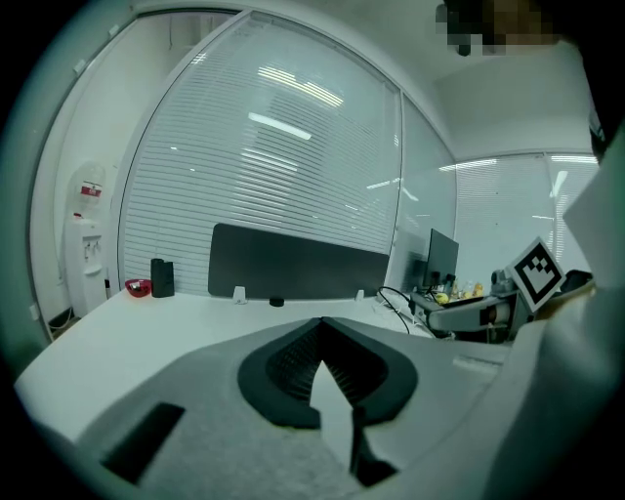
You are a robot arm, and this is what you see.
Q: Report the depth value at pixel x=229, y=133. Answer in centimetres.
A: 38.6
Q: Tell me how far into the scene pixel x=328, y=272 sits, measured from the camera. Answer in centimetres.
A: 58.5
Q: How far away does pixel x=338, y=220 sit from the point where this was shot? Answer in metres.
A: 0.610
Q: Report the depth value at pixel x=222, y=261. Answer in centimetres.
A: 41.3
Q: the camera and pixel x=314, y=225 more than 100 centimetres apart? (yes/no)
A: No.
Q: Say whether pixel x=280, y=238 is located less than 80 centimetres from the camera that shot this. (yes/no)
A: Yes.
